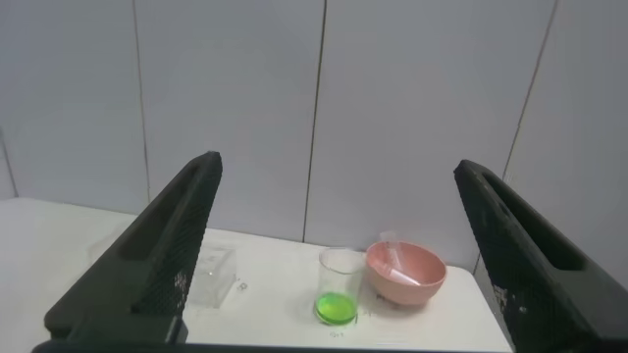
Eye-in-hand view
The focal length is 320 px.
Of the two, the spot at pixel <119, 127> and the spot at pixel <580, 223>, the farther is the spot at pixel <119, 127>.
Along the camera's viewing axis, the spot at pixel <283, 135> is 69.3 cm out.
The estimated distance from the spot at pixel <100, 241> to the spot at pixel <178, 146> is 26.8 cm.
The spot at pixel <101, 61> has a depth from the camera of 69.8 cm.
From the viewpoint of this photo, the spot at pixel <100, 241> is 69.8 cm away.
In camera coordinates, the spot at pixel <447, 168> has a depth of 66.3 cm.
